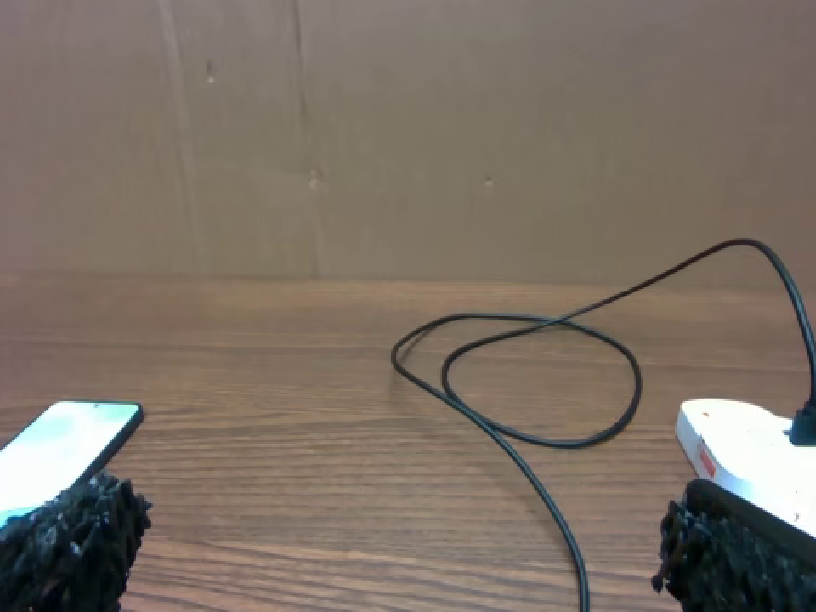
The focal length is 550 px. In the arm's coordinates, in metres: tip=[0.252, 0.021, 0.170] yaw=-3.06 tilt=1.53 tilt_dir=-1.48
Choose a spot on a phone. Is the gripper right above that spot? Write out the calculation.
Phone: pixel (70, 441)
Going straight down, the gripper lands: below the image
Offset right in the image ≈ -0.243 m
Offset up in the image ≈ 0.227 m
Image right, in the arm's axes = (cos(yaw), sin(yaw)) = (cos(-3.06), sin(-3.06)) = (-0.997, -0.082)
Image up, in the arm's axes = (-sin(yaw), cos(yaw)) = (0.082, -0.997)
Move = offset right × image right + offset up × image up = -0.243 × (-0.997, -0.082) + 0.227 × (0.082, -0.997) = (0.261, -0.206) m
Target = tip + move = (0.252, 0.021) + (0.261, -0.206) = (0.513, -0.185) m
Length of the move = √(0.261² + (-0.206)²) = 0.333 m
Lined up (within 0.02 m)? 0.333 ≥ 0.02, so no
